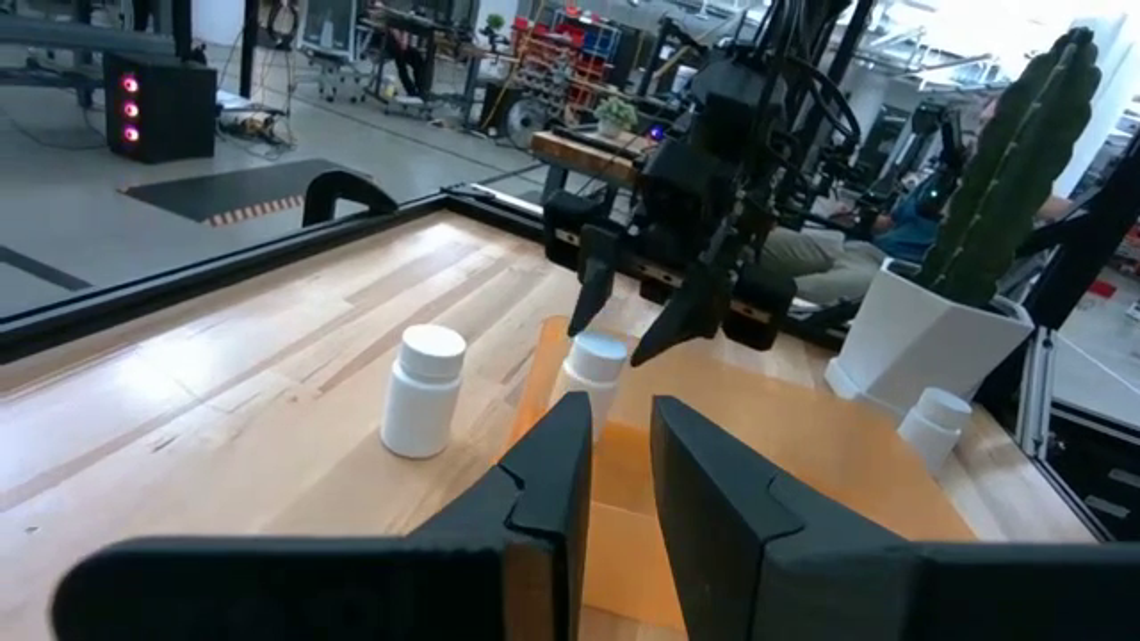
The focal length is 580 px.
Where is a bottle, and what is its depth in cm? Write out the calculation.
Pixel: (433, 346)
Opposite edges: (410, 455), (436, 326)
Apparent size = sqrt((436 - 410)**2 + (455 - 326)**2) = 132 px
Physical size ~ 7.7 cm
Depth = focal length * physical size / apparent size = 580 * 7.7 / 132 = 33.8 cm
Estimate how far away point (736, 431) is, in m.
0.437
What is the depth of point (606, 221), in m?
0.418
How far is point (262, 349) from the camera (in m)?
0.388
